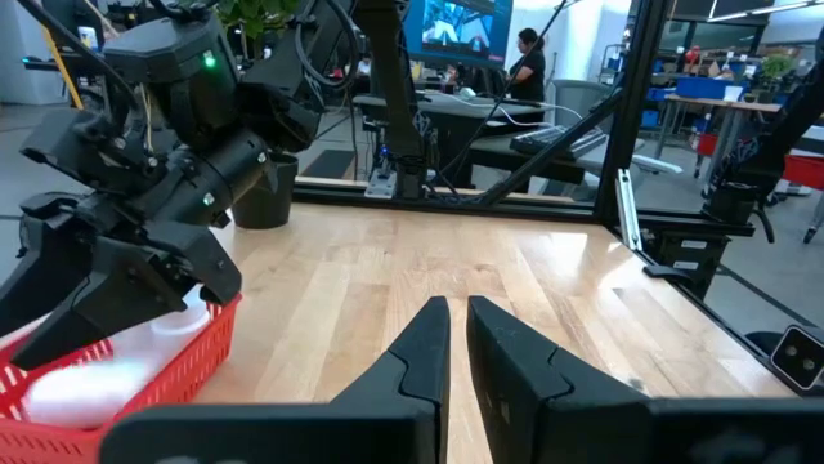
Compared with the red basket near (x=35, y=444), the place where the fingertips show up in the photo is higher.
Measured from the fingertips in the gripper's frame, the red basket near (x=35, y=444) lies 21.1cm to the left, 12.2cm down and 7.0cm forward.
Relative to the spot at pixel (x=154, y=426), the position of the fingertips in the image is higher.
